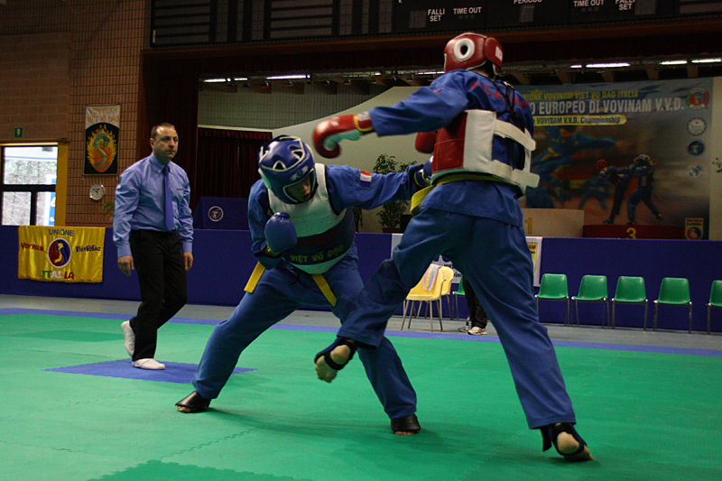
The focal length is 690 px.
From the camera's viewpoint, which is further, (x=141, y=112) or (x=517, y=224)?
(x=141, y=112)

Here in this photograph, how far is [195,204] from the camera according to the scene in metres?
16.8

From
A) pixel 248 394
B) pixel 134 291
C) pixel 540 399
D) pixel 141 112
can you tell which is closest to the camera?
pixel 540 399

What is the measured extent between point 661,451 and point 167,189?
382cm

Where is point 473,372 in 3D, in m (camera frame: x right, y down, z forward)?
(0.89, 1.05, 5.50)

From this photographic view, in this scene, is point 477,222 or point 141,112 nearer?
point 477,222

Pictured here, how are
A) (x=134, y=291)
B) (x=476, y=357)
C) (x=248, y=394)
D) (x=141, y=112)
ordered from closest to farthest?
(x=248, y=394) → (x=476, y=357) → (x=134, y=291) → (x=141, y=112)

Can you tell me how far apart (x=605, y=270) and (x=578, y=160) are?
21.4 feet

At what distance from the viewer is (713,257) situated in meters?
9.84

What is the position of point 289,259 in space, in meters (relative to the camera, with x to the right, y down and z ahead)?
(-0.37, 0.10, 3.54)

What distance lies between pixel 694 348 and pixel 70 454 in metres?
6.78

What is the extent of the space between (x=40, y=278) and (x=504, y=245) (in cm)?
1195

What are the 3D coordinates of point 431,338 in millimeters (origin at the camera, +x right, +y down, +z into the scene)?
(820, 1138, 8008)

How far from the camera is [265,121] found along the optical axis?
67.3 feet

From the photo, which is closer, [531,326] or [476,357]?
[531,326]

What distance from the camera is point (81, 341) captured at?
677 cm

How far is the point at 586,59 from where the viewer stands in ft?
41.8

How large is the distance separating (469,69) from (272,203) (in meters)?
1.14

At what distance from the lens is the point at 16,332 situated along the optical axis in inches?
291

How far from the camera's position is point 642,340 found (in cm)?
838

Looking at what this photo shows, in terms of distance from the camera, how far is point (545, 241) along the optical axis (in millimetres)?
10719

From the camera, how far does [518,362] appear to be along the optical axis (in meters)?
2.91

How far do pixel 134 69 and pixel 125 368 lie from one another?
11.2 metres
